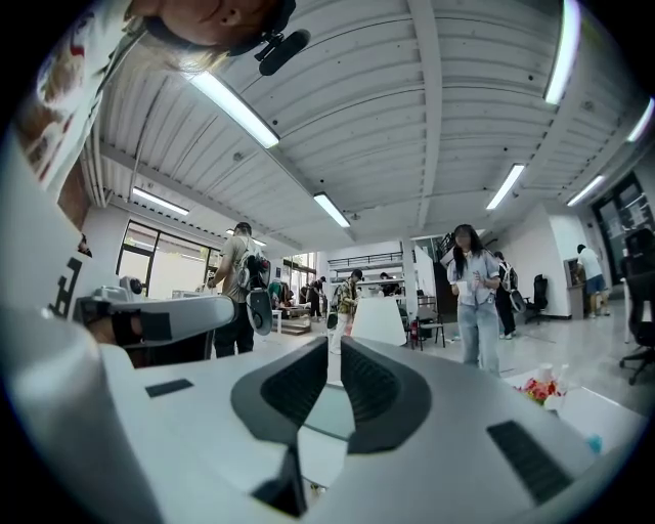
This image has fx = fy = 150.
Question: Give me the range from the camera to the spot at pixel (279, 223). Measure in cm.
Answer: Around 397.5 centimetres.

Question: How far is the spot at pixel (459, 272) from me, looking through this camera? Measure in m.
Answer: I'd say 1.229 metres.

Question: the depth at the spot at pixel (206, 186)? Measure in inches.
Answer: 93.3 inches.

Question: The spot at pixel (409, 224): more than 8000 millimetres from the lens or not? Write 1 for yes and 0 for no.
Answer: 0

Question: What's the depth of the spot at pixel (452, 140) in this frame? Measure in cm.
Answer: The camera is 148.9 centimetres from the spot at pixel (452, 140).

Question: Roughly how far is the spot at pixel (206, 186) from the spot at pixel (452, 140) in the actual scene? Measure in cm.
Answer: Approximately 423.1 centimetres.

